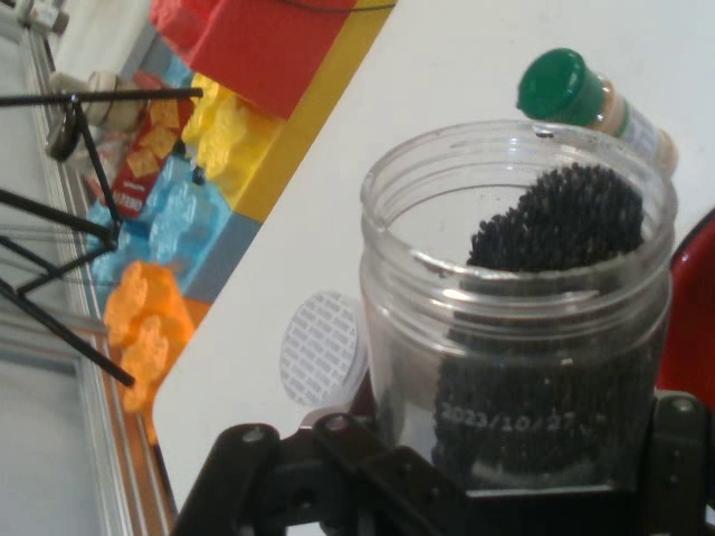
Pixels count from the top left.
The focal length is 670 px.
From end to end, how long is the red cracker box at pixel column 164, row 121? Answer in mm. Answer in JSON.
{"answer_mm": 193}

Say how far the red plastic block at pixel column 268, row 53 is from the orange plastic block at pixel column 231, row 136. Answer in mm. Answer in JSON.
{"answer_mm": 139}

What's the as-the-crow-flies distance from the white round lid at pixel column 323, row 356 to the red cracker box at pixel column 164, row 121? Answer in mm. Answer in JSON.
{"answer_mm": 794}

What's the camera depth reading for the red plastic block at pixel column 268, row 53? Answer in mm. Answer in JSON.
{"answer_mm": 842}

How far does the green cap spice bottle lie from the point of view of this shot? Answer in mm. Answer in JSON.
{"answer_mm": 321}

